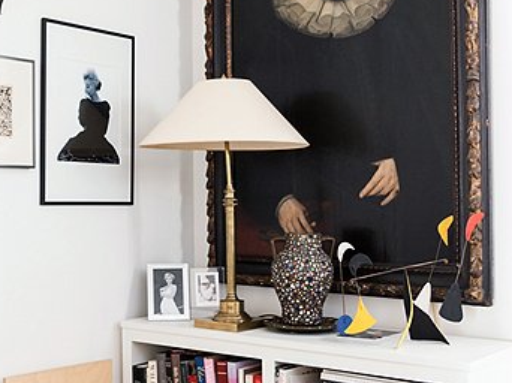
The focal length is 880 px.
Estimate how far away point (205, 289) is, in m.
2.59
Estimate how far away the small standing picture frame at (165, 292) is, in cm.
257.4
